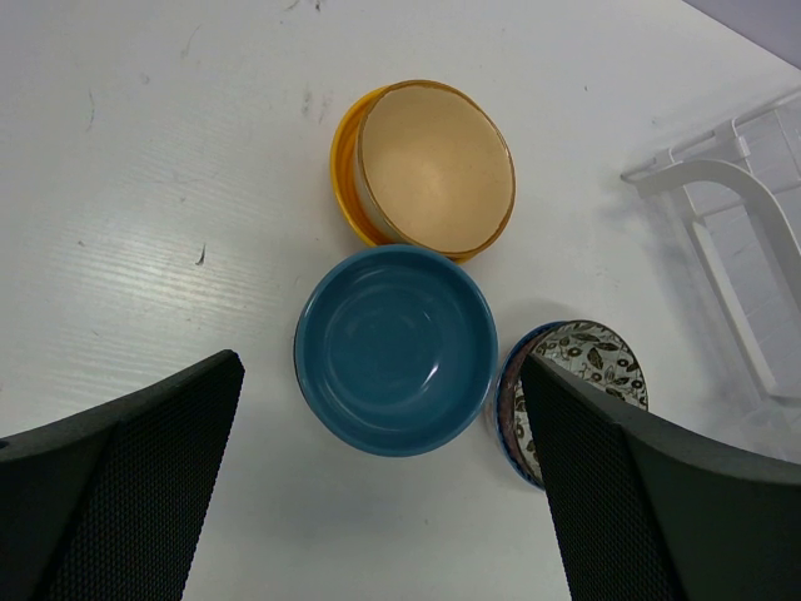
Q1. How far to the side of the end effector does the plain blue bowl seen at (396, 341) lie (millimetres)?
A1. right by 3 millimetres

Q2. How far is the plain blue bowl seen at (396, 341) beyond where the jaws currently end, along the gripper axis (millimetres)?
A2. 97 millimetres

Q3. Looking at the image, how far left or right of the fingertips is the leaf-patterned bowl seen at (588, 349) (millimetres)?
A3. right by 142 millimetres

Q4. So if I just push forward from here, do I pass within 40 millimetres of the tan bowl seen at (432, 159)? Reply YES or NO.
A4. NO

